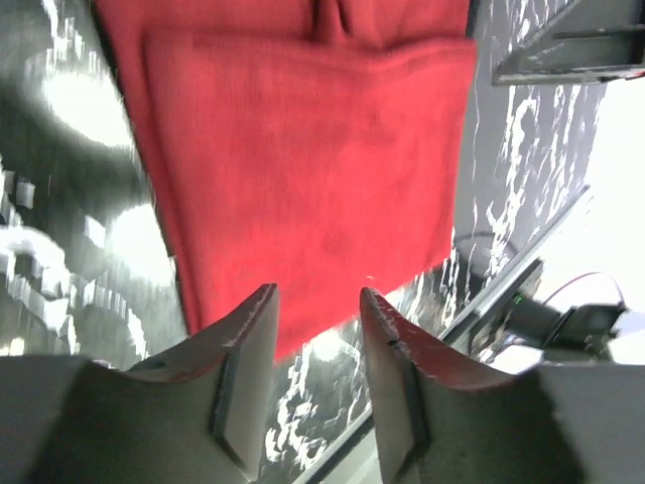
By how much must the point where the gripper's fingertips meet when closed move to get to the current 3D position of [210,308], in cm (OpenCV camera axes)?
(-5.7, 1.3, 5.3)

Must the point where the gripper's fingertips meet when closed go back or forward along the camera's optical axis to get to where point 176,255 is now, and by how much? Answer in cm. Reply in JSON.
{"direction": "forward", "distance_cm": 4.3}

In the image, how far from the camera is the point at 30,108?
0.456ft

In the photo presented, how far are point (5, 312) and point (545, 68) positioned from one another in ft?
1.070

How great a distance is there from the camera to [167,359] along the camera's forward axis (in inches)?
3.07

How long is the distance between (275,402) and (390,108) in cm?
22.3

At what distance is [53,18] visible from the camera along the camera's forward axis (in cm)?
13.5

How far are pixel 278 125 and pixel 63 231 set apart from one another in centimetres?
10.9

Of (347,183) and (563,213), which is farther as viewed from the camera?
(563,213)

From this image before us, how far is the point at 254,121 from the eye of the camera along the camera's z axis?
0.193 meters

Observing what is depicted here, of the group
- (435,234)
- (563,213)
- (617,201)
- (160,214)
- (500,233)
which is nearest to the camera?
(160,214)

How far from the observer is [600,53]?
245 millimetres

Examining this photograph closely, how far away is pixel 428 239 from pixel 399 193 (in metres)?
0.060

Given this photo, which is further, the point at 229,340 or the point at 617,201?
the point at 617,201

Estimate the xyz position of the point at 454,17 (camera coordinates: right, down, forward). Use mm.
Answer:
(88, -155, 264)

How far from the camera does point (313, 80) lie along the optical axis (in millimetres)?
207

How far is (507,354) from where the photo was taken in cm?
63.4

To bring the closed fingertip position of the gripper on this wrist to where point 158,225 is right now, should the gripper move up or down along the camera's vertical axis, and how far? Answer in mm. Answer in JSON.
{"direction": "up", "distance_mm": 29}

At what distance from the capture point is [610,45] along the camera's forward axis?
0.242 metres

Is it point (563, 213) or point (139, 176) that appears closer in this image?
point (139, 176)

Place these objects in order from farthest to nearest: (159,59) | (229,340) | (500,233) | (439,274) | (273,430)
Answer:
(500,233), (439,274), (273,430), (159,59), (229,340)

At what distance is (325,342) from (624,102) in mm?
604

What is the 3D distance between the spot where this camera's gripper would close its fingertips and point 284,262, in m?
0.080

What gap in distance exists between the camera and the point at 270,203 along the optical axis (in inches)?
8.35

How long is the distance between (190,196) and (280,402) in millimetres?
183

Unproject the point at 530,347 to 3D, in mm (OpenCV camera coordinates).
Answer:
(284, 140, 536)

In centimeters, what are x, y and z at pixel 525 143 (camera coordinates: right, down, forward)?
(22.1, -11.2, 42.7)
